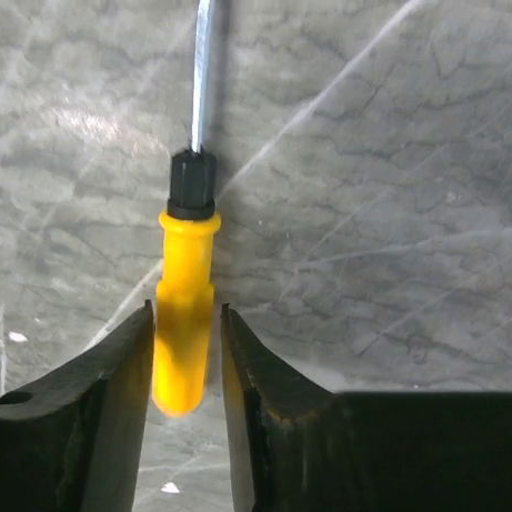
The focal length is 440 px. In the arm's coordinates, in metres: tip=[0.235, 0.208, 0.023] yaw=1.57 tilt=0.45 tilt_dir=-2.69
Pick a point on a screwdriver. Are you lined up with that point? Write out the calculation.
Screwdriver: at (189, 221)
Going straight down, the gripper lands at: (185, 318)
Error right in the picture ≈ 0.003 m
Error up in the picture ≈ 0.038 m
Picture right, in the arm's axes = (cos(yaw), sin(yaw)) = (cos(1.57), sin(1.57)) = (0.001, 1.000)
Picture up, in the arm's axes = (-sin(yaw), cos(yaw)) = (-1.000, 0.001)
Move = error right * picture right + error up * picture up = 0.003 * (0.001, 1.000) + 0.038 * (-1.000, 0.001) = (-0.038, 0.003) m
Goal = tip + move = (0.235, 0.208) + (-0.038, 0.003) = (0.197, 0.211) m
Length of the move = sqrt((-0.038)^2 + 0.003^2) = 0.038 m
Lined up (within 0.02 m)? 0.038 >= 0.02, so no
